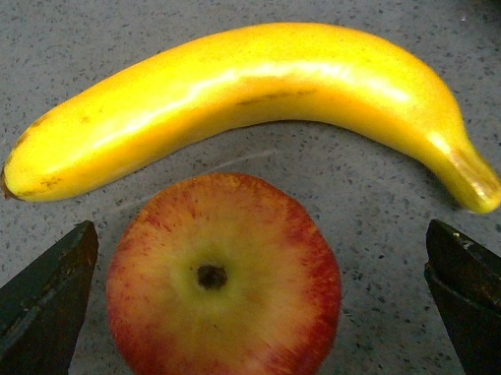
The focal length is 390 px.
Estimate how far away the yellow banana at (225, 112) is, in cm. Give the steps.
Actual size ≈ 15.5 cm
Opposite edges: (53, 108), (461, 119)
Size in the image = √((461 − 53)² + (119 − 108)²) = 408 px
Distance = focal length × actual size ÷ size in the image = 390 × 15.5 ÷ 408 = 14.8 cm
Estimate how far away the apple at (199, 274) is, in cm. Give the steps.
Actual size ≈ 6.0 cm
Opposite edges: (107, 274), (339, 274)
Size in the image = 339 − 107 = 232 px
Distance = focal length × actual size ÷ size in the image = 390 × 6.0 ÷ 232 = 10.1 cm
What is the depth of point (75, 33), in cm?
21.5
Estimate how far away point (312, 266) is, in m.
0.097
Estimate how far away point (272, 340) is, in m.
0.089
